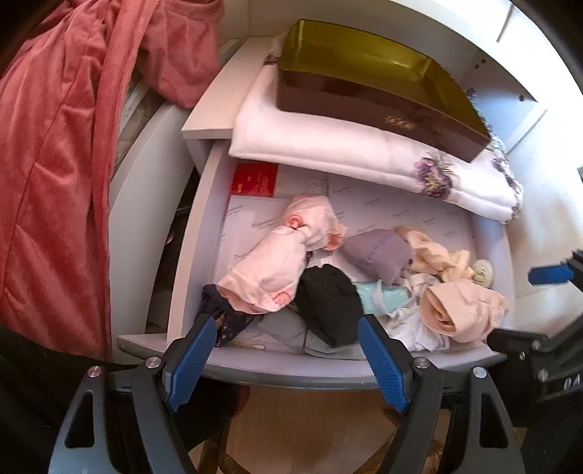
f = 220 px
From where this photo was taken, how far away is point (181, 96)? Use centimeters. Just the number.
20.7
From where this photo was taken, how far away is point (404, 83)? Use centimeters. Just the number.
27.1
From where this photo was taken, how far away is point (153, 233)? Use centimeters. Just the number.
23.9
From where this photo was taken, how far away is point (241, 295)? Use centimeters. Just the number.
17.1
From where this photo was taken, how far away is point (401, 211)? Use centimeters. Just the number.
31.5
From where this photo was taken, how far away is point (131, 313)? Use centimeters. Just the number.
21.6
